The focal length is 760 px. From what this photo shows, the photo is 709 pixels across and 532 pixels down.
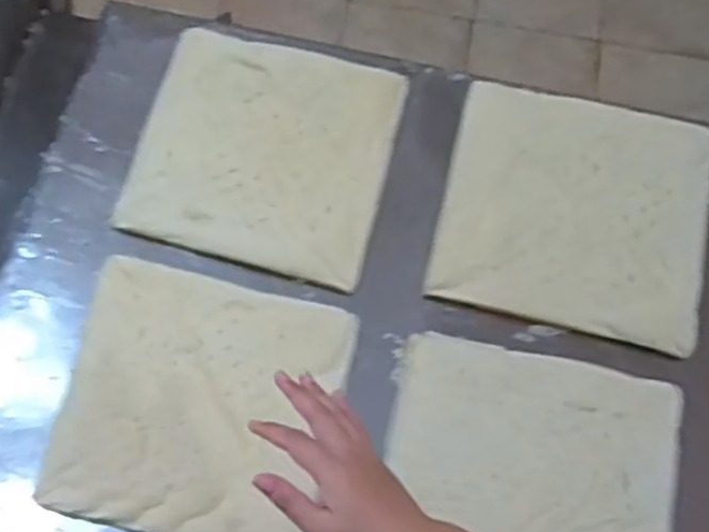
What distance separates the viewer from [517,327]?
77.3cm

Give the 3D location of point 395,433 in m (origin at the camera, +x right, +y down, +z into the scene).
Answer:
(0.036, 0.158, 0.706)

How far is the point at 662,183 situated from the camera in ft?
2.707

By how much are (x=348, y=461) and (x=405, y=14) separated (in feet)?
5.001

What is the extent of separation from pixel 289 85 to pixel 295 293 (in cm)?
23.0

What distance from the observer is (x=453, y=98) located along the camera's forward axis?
855mm

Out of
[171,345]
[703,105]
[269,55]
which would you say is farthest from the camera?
[703,105]

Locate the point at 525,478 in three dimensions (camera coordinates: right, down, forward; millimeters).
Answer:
(152, 196, 705)

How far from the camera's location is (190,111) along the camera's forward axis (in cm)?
80.1

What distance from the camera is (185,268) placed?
74.6cm

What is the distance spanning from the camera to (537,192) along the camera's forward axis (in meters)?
0.808

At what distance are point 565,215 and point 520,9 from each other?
1295mm

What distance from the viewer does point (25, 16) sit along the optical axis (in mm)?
864

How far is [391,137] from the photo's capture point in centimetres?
82.2

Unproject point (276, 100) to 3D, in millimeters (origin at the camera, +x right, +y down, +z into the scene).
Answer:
(-87, -170, 820)

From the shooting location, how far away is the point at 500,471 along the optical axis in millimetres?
705

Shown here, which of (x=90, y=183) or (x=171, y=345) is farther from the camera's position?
(x=90, y=183)

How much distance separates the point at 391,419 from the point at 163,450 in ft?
0.702

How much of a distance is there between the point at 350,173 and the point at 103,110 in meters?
0.276

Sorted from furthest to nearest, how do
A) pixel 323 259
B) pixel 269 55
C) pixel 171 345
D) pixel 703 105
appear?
pixel 703 105
pixel 269 55
pixel 323 259
pixel 171 345

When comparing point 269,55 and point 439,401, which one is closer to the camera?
point 439,401

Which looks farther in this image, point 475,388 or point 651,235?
point 651,235

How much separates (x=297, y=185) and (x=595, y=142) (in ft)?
0.981
